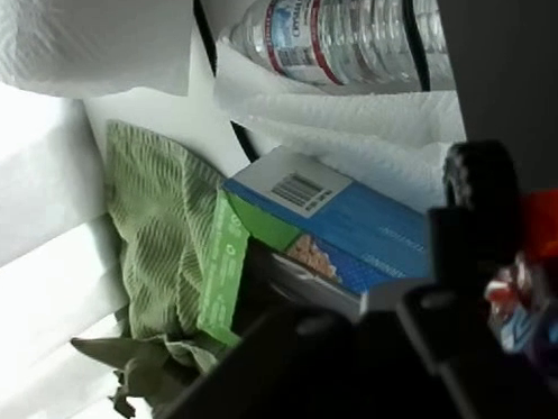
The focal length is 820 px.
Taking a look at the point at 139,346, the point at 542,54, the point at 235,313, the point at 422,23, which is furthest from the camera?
the point at 139,346

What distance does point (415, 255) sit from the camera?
535 mm

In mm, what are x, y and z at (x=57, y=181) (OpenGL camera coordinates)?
(-190, 26, -764)

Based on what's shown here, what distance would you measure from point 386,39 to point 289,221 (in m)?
0.139

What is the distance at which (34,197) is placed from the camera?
75.2 cm

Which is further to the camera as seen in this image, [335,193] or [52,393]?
[52,393]

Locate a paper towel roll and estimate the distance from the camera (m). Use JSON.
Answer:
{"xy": [80, 3], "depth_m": 0.559}

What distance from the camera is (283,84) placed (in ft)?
1.766

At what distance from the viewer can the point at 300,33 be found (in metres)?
0.507

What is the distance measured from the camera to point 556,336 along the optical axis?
14.8 cm

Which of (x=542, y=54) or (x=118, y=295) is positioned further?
(x=118, y=295)

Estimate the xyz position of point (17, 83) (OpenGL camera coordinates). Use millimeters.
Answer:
(-172, 85, -584)

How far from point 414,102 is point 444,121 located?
2.0cm

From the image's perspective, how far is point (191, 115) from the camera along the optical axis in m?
0.674

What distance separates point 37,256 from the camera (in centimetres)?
76.3

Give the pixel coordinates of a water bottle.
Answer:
(350,32)

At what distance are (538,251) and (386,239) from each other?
399 millimetres

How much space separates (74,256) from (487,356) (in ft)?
2.345

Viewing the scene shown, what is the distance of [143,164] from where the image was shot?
0.747 metres
